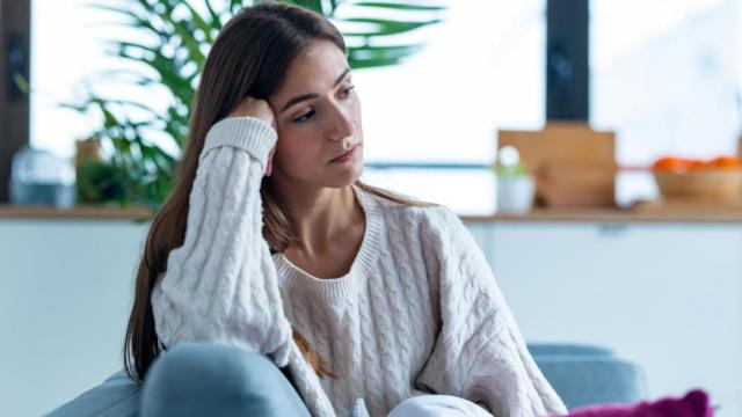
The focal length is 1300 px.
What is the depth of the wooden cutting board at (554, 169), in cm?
415.2
